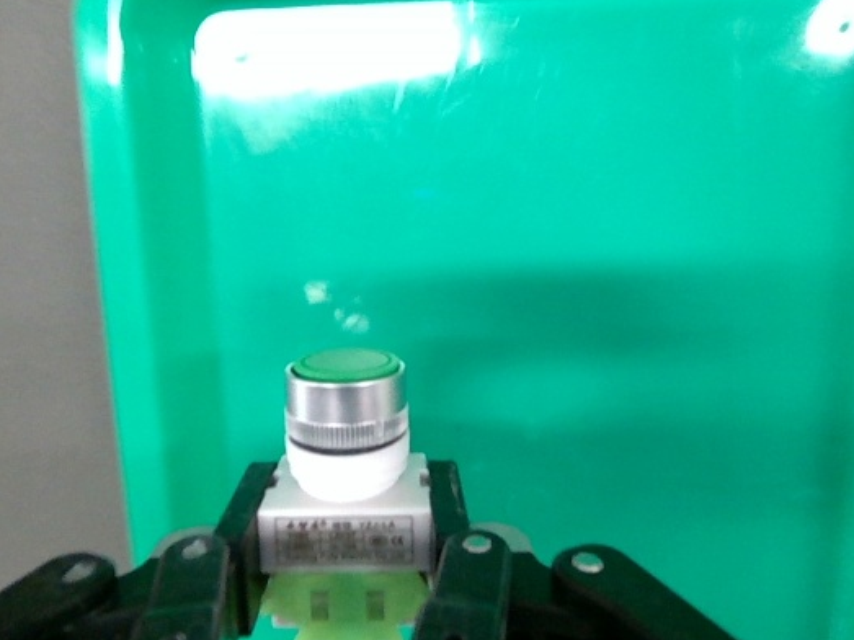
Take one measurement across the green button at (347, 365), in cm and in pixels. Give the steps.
Real size: about 2.5 cm
Edge pixels: (293, 370), (398, 361)
Apparent size = sqrt((398 - 293)^2 + (370 - 361)^2) = 105 px
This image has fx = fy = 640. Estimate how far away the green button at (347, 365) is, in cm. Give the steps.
Depth = focal length * real size / apparent size = 640 * 2.5 / 105 = 15.2 cm
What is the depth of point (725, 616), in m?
0.23
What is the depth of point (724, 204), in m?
0.20
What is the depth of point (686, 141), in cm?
19.9
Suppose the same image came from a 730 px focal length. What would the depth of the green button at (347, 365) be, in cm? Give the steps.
Depth = focal length * real size / apparent size = 730 * 2.5 / 105 = 17.4 cm
